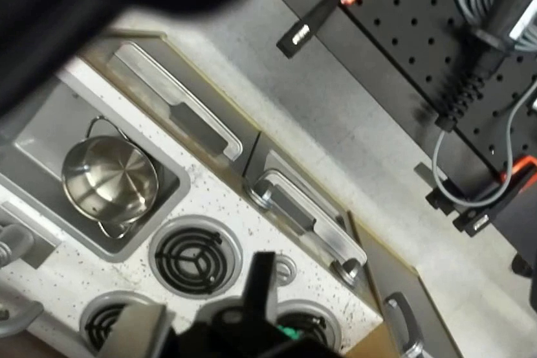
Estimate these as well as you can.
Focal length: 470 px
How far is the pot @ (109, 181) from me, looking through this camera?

~26 inches

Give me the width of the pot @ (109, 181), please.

~5 inches

